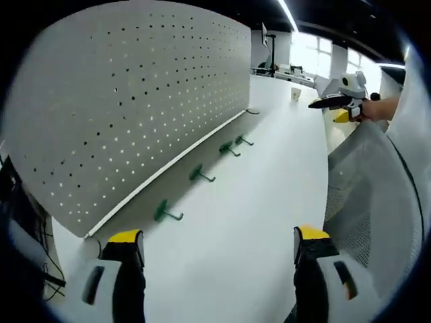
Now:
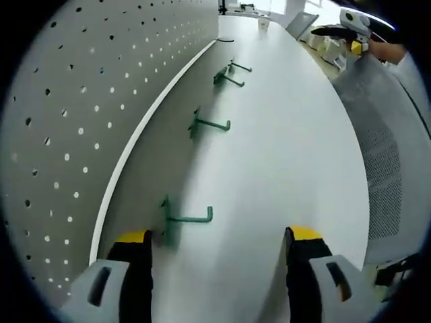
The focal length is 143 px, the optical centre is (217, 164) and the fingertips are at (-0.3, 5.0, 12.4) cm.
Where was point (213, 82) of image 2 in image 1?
[219, 150]
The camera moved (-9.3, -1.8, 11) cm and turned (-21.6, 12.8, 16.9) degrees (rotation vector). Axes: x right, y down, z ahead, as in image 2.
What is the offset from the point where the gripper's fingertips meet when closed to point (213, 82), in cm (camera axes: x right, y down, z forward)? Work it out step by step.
Match in image 1: (219, 150)
Lens distortion: large, but it mostly cancels out here
Without the rotation = (219, 150) rotated by (21.6, -12.8, -16.9) degrees = (171, 95)
Disparity in x = 171 - 213 = -42 px
Pixels from centre = 171 - 217 = -46 px
Depth = (focal length × move right - pixels from centre × move ahead) / disparity = (143 × (-9.3) - (-46) × 11) / (-42) = (-1329.9 - (-506)) / (-42) = -823.9 / (-42) = 19.6 cm
Right of the camera ≈ -0.6 cm
Down from the camera ≈ -12.8 cm
Offset = (right, down, depth) - fingertips = (-0.6, -12.8, 19.6) - (-0.3, 5.0, 12.4) = (-0.3, -17.8, 7.2) cm
Between the fingers? no
